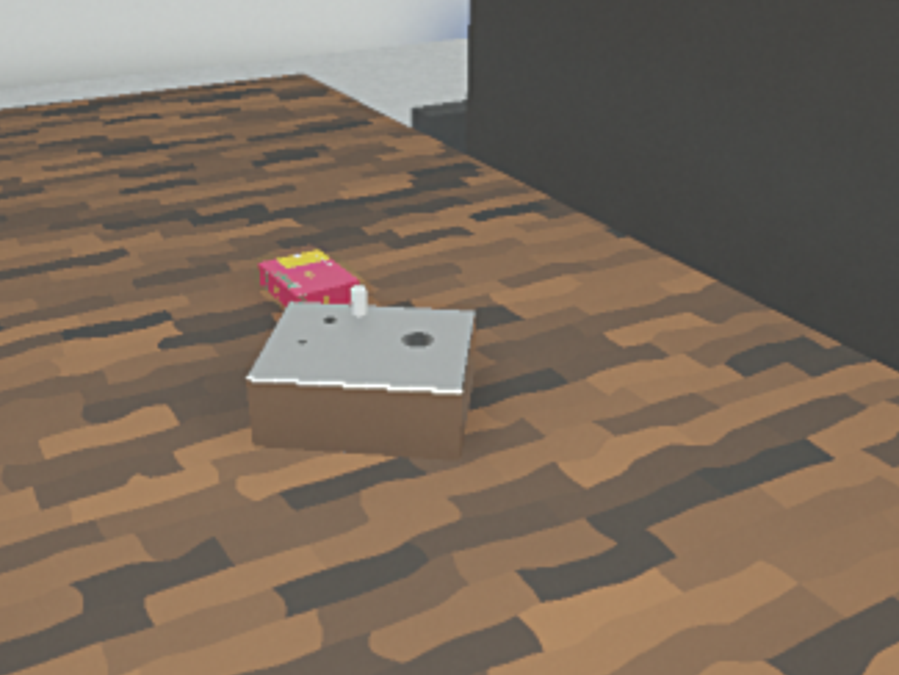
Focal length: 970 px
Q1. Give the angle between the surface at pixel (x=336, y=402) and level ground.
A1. About 90 deg

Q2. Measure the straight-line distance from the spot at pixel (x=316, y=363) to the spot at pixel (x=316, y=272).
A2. About 16cm

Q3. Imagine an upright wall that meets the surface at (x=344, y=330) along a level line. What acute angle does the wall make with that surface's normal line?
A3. About 2 deg

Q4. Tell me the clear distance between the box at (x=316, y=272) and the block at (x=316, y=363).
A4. About 6cm

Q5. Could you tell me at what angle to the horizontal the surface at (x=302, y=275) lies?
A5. About 1 deg

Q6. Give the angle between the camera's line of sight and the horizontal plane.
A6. About 27 deg

